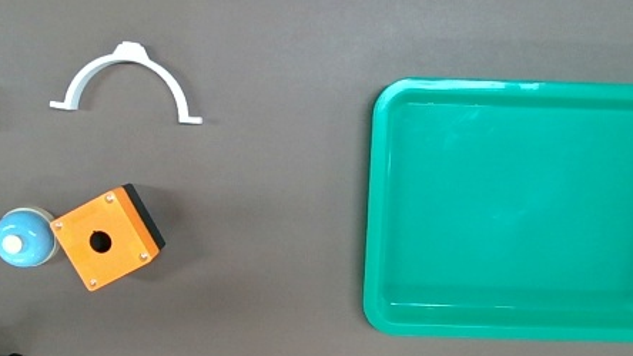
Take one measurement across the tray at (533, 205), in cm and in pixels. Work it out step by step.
True span: about 26.0 cm
Opposite edges: (534, 337), (541, 83)
Apparent span = sqrt((541 - 534)^2 + (337 - 83)^2) = 254 px
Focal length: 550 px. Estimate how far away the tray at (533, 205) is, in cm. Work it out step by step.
Depth = focal length * true span / apparent span = 550 * 26.0 / 254 = 56.3 cm
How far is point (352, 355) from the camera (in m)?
0.611
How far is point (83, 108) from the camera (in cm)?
56.5
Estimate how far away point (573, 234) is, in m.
0.579
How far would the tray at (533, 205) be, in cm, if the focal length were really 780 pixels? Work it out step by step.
Depth = focal length * true span / apparent span = 780 * 26.0 / 254 = 79.8 cm
